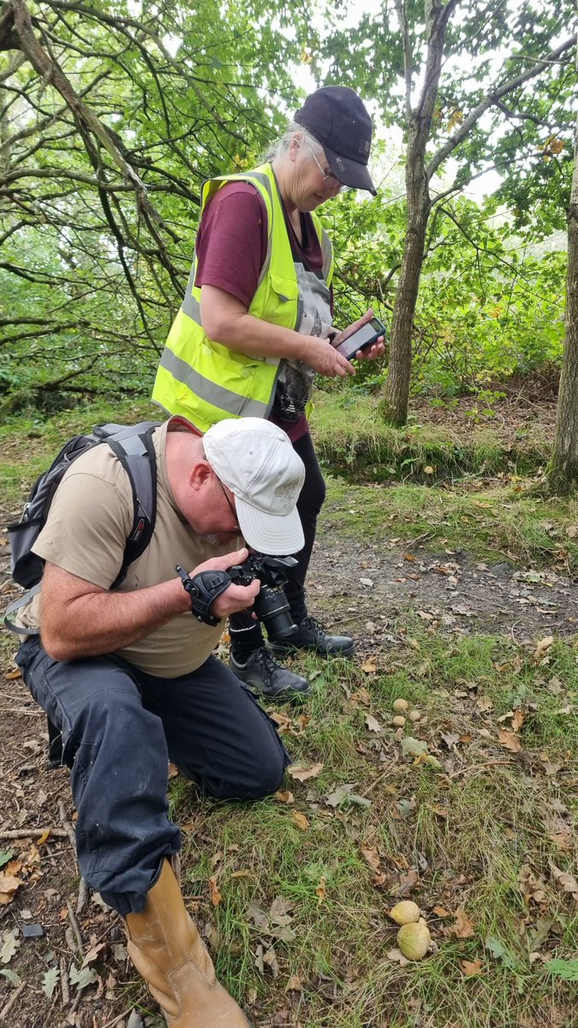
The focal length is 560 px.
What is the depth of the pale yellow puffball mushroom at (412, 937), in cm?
176.7
